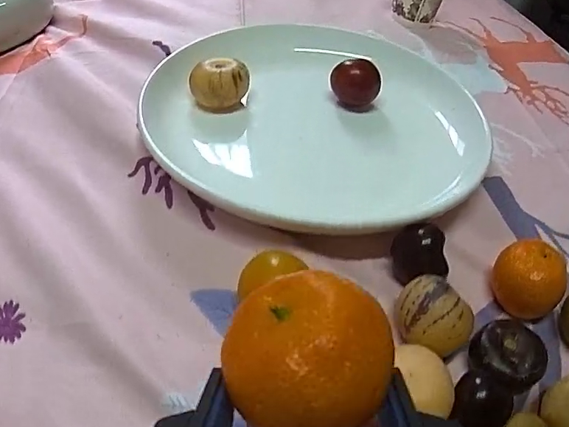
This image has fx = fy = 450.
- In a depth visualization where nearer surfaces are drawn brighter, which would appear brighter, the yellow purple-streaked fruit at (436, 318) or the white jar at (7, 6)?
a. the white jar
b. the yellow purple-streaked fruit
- b.
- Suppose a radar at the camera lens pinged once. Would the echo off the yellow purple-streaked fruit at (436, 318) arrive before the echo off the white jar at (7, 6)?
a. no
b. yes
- b.
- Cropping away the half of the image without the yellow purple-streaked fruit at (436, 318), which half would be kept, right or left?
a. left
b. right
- b.
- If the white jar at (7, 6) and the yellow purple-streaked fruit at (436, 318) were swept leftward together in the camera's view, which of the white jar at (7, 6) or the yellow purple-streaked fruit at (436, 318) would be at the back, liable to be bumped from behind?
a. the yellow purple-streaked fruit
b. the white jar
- a.
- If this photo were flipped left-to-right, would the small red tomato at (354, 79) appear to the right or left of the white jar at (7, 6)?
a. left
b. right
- a.
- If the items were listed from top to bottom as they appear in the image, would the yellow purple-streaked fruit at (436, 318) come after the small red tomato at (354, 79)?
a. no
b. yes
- b.
